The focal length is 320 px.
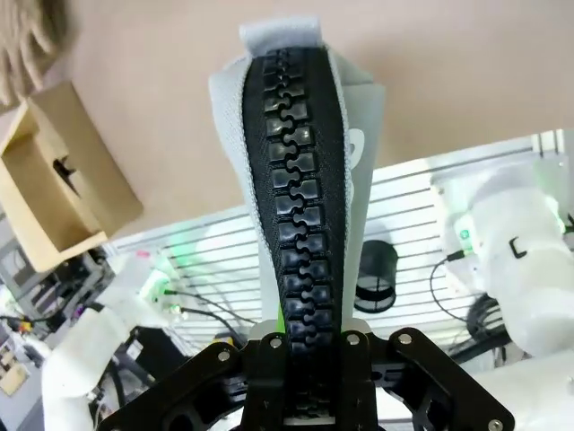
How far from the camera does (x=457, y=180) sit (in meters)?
0.446

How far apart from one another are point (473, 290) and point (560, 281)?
12.03 inches

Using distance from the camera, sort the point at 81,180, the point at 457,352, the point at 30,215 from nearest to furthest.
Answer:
the point at 81,180, the point at 30,215, the point at 457,352

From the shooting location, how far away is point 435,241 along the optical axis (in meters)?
0.517

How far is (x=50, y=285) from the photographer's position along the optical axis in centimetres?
222.9

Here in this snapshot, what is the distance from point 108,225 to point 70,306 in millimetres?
1979

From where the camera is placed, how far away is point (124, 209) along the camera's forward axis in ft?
1.443

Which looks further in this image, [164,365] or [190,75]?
[164,365]

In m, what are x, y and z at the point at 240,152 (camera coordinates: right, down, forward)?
(-0.013, -0.020, 0.093)

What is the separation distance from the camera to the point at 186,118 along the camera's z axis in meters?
0.371

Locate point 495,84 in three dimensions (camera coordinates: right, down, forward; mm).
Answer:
(203, -133, 253)

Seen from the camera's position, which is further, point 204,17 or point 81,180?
point 81,180

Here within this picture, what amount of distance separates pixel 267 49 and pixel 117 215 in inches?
16.05

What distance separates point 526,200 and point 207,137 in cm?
43.3

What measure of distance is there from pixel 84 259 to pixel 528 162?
7.926ft

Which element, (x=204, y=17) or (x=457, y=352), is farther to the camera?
(x=457, y=352)

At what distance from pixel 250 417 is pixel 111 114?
1.467 ft

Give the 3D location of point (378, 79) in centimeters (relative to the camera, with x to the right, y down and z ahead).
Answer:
(8.9, -13.9, 29.0)

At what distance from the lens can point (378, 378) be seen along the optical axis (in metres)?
0.101

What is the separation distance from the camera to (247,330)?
2.626ft

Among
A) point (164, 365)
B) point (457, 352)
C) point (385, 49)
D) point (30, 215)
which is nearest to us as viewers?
point (385, 49)

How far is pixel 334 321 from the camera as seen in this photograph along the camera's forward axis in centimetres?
9.5

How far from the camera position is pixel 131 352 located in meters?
1.835
